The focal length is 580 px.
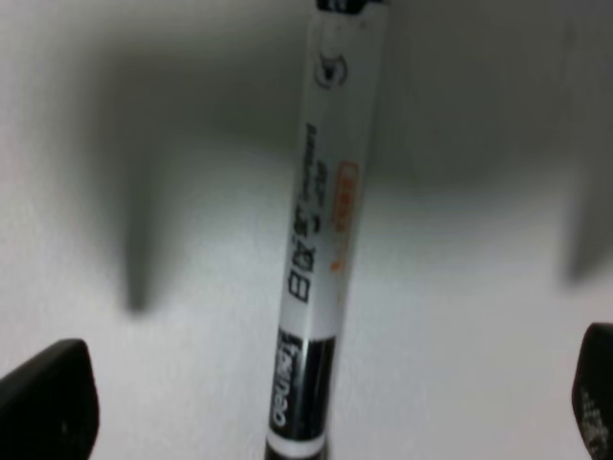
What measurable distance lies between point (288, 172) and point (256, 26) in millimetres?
32

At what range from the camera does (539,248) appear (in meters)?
0.143

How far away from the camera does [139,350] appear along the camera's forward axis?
0.148 meters

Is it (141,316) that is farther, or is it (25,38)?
(141,316)

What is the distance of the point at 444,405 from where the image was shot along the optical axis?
15.7 centimetres

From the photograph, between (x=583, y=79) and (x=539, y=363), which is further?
(x=539, y=363)

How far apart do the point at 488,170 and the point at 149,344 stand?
0.093 metres

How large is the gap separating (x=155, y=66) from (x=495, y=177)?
0.080m

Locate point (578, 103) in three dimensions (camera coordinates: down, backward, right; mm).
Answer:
(-29, -131, 60)

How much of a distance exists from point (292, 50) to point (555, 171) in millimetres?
67

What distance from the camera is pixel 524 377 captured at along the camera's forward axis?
6.10 inches

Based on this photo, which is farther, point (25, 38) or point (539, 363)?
point (539, 363)

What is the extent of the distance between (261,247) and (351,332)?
0.106ft

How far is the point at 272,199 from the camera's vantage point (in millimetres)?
136

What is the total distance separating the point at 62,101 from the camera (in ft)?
0.418

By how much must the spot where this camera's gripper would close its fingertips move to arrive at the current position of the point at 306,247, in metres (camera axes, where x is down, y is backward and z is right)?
(-0.027, -0.001, -0.005)

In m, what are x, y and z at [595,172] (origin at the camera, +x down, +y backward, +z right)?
(-0.014, -0.137, 0.066)

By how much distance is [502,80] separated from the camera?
0.129 meters

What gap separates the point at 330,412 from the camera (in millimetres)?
156

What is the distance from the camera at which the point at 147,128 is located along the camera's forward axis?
0.130 meters

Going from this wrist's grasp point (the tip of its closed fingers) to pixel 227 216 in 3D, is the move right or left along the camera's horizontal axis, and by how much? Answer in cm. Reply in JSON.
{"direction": "left", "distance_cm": 2.3}

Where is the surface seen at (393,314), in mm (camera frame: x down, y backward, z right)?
(21, -147, 21)

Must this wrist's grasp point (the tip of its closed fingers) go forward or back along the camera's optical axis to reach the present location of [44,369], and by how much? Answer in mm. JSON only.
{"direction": "back", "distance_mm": 22}

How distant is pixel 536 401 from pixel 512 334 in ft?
0.072

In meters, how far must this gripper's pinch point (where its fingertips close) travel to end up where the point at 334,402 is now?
0.035
